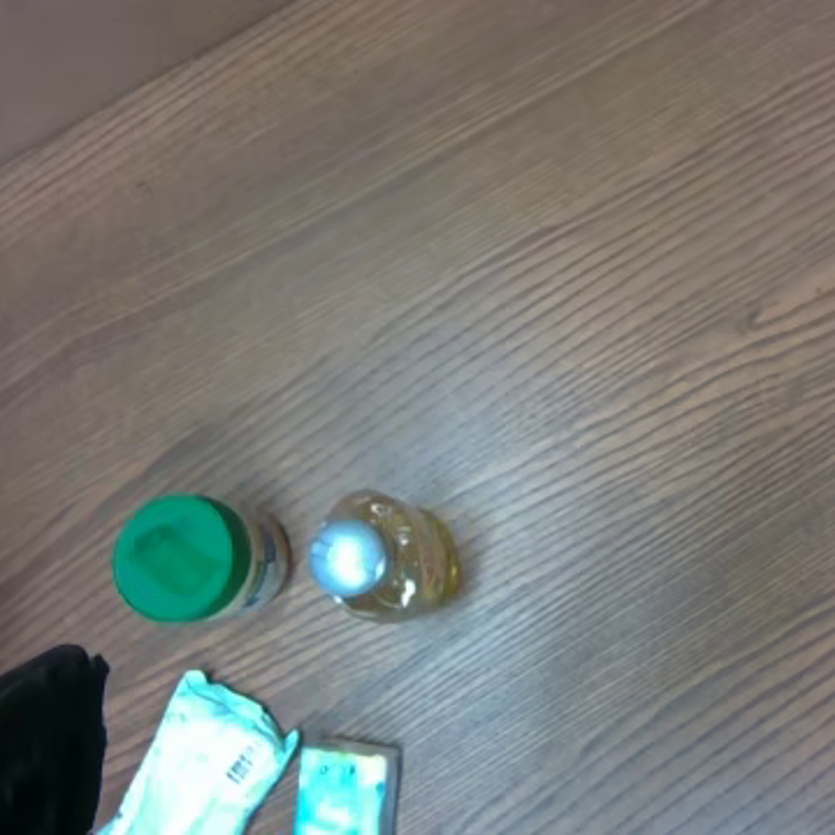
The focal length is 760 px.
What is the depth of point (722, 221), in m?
0.49
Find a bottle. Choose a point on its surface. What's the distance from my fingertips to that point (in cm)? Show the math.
Where the fingertips would meet: at (497, 691), depth ≈ 9.5 cm
Bottle: at (198, 560), depth ≈ 38.5 cm
Forward = object depth − fingertip depth = 38.5 − 9.5 = 29.0 cm
Right of the fingertips ≈ -15.4 cm
Down from the fingertips ≈ 4.0 cm
Total distance = √(forward² + right² + down²) = √(29.0² + (-15.4)² + 4.0²) = 33.1 cm
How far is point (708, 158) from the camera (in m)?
0.50
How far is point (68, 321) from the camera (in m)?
0.51
